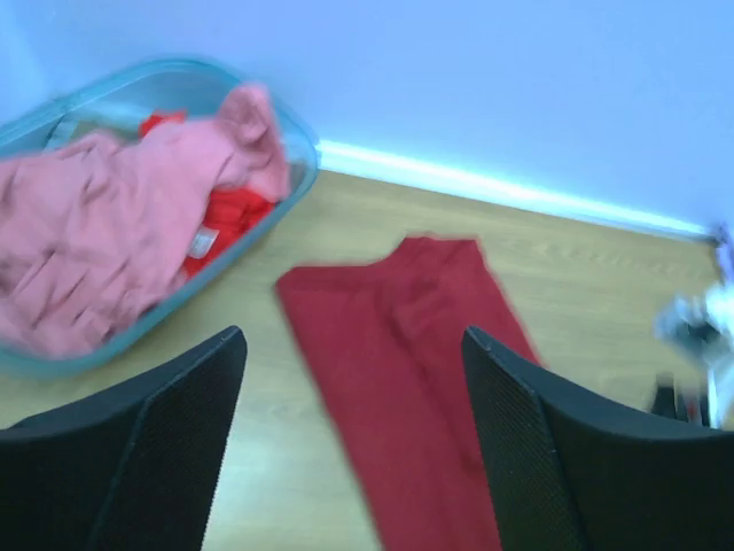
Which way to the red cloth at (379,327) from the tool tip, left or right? Right
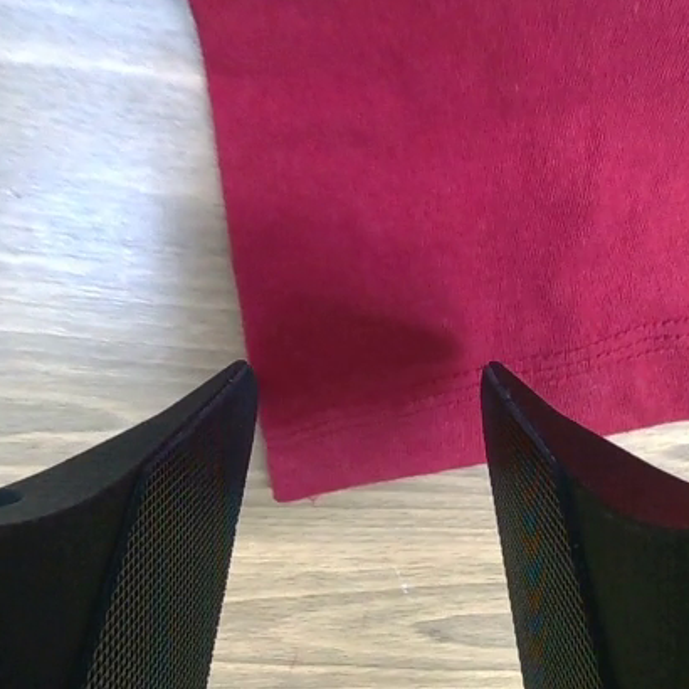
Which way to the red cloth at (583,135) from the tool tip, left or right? Right
